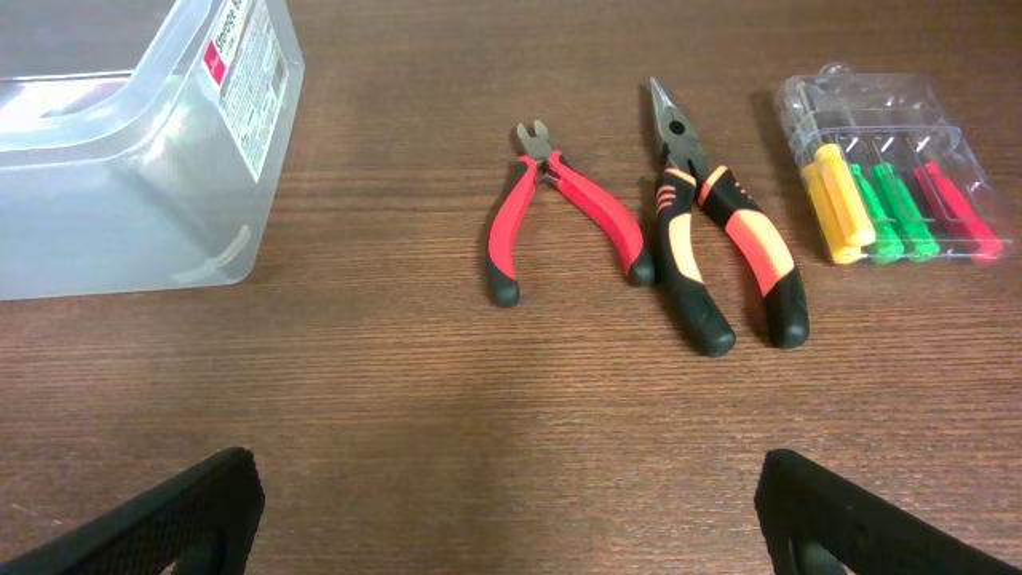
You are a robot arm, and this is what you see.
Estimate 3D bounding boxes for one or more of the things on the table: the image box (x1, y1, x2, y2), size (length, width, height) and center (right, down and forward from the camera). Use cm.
black and orange pliers: [650, 78, 810, 356], [14.4, 5.3, 1.7], [8.5, -3.6, 23.9] cm

